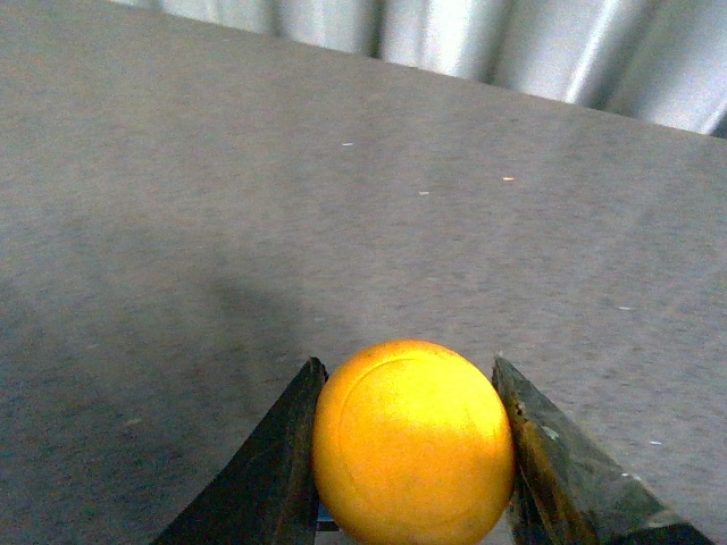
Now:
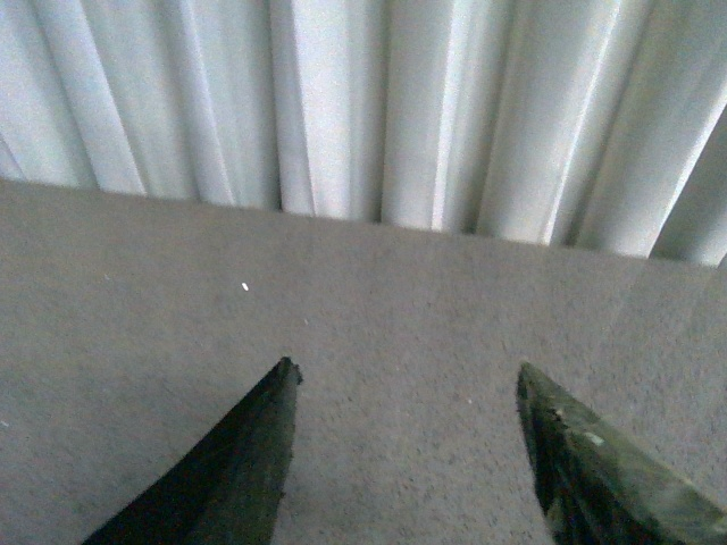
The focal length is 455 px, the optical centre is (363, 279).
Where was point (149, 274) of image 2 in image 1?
[229, 116]
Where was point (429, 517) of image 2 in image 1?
hidden
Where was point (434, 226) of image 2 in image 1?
[567, 95]
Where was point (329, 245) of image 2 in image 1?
[439, 105]
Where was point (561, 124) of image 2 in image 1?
out of view
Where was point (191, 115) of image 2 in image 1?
out of view
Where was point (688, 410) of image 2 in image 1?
out of view
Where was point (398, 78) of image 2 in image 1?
out of view
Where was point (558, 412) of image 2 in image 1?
on the gripper
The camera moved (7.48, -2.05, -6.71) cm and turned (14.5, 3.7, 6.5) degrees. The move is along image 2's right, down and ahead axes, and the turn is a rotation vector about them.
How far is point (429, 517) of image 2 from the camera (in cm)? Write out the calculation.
In image 1: hidden, so can't triangulate
Depth ~ 28.5 cm
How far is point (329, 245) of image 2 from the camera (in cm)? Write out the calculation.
In image 1: (439, 105)
Lens distortion: small
Corrected for the turn = (439, 105) rotated by (-14.5, -3.7, -6.5) degrees = (393, 223)
Disparity in x = 393 - 329 = 64 px
Pixels from centre = 393 - 363 = 30 px
Depth = (focal length * move right - pixels from centre * move ahead) / disparity = (455 * 7.48 - 30 * (-6.71)) / 64 = (3403.4 - (-201.3)) / 64 = 3604.7 / 64 = 56.3 cm
